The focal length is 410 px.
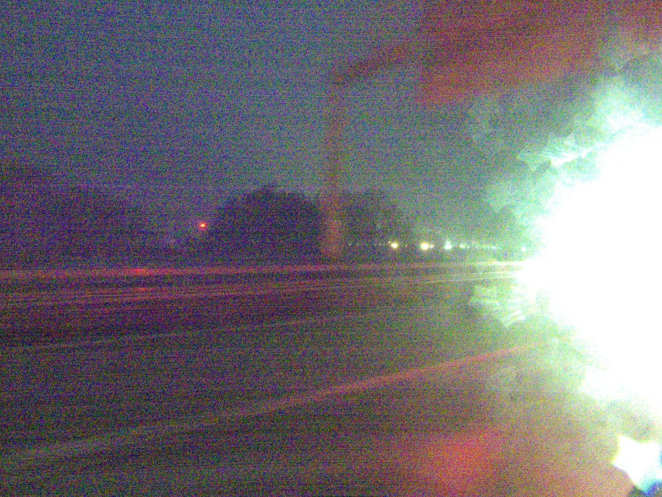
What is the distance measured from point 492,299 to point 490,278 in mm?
4240

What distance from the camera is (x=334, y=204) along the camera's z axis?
44.0ft

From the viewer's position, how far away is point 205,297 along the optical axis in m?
10.3

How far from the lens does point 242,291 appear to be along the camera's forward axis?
10486mm

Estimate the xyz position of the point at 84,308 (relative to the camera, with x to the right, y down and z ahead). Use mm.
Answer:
(-5267, 1228, 9038)

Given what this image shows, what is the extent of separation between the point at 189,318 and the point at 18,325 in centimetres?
307

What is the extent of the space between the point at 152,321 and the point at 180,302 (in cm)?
95

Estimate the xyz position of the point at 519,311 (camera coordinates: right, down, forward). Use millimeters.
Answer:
(4820, 1537, 10311)

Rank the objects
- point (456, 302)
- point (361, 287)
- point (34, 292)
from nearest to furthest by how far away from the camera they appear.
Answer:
point (34, 292), point (456, 302), point (361, 287)

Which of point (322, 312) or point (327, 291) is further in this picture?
point (327, 291)

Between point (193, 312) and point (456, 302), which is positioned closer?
point (193, 312)

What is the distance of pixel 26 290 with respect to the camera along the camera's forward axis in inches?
325

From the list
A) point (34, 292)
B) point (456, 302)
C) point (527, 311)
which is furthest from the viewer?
point (456, 302)

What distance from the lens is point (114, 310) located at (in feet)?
30.6

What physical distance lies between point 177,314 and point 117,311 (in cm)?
125

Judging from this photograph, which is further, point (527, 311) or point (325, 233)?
point (325, 233)

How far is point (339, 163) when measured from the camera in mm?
13536

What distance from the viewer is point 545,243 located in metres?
44.7

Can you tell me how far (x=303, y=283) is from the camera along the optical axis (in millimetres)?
11526

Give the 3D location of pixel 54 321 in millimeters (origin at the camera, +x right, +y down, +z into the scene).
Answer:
(-5457, 1386, 8387)

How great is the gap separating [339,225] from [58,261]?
769 centimetres

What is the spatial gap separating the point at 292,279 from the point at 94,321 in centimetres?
463

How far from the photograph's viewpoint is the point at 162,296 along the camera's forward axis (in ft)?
31.3
